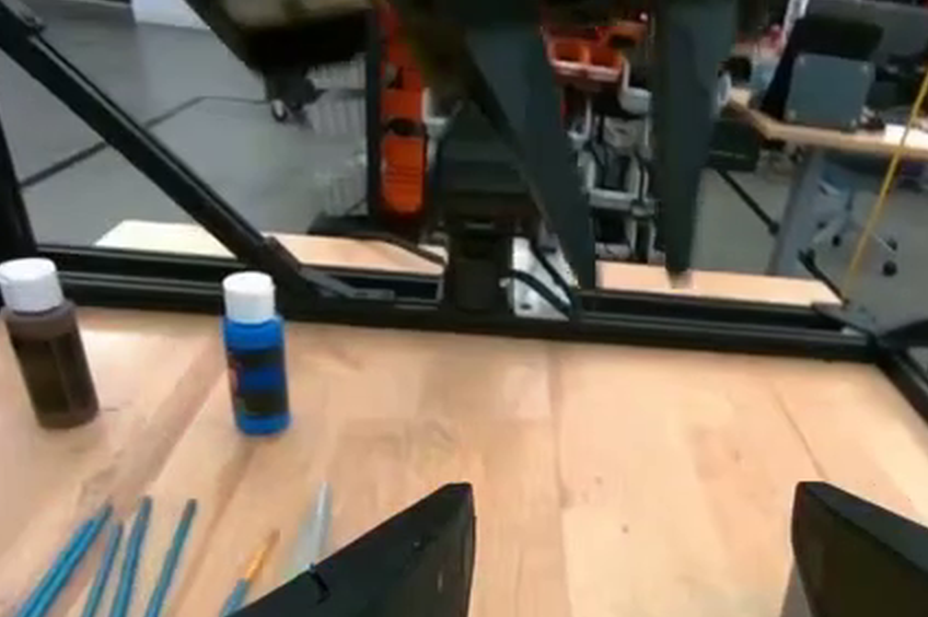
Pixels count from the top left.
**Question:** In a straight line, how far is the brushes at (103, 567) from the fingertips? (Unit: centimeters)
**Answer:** 33.6 centimeters

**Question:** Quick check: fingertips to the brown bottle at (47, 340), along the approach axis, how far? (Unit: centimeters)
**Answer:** 28.5 centimeters

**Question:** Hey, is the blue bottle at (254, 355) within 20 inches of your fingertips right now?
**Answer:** yes

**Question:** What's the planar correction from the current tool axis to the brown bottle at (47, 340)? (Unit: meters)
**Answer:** left 0.305 meters and down 0.057 meters

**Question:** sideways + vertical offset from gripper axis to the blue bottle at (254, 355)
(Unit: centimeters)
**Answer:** left 19.4 centimeters and down 7.1 centimeters

